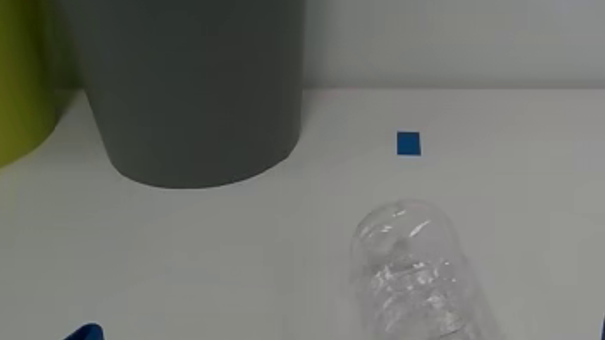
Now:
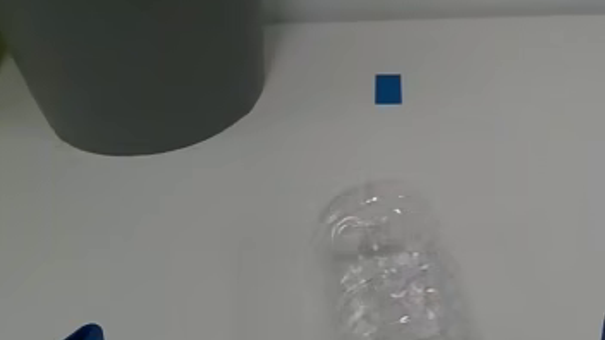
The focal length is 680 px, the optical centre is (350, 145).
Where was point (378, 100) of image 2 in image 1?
[400, 151]
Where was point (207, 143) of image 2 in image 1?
[249, 181]
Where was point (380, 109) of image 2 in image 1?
[402, 158]
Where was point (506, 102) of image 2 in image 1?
[513, 156]
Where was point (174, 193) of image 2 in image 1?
[221, 219]
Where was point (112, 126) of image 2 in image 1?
[169, 160]
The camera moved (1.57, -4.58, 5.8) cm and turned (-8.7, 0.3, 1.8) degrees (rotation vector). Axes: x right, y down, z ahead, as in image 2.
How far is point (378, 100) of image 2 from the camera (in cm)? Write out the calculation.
In image 1: (400, 151)
Lens distortion: small
With the camera's turn undone = (400, 151) rotated by (8.7, -0.3, -1.8) degrees = (395, 46)
Shift in y = 46 - 100 = -54 px
Pixels from centre = 46 - 145 = -99 px
Depth = (focal length × move down - pixels from centre × move ahead) / shift = (680 × (-4.58) - (-99) × 5.8) / (-54) = (-3114.4 - (-574.2)) / (-54) = -2540.2 / (-54) = 47.0 cm
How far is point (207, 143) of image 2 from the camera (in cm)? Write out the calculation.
In image 1: (249, 181)
Lens distortion: small
With the camera's turn undone = (249, 181) rotated by (8.7, -0.3, -1.8) degrees = (245, 81)
Shift in y = 81 - 143 = -62 px
Pixels from centre = 81 - 145 = -64 px
Depth = (focal length × move down - pixels from centre × move ahead) / shift = (680 × (-4.58) - (-64) × 5.8) / (-62) = (-3114.4 - (-371.2)) / (-62) = -2743.2 / (-62) = 44.2 cm
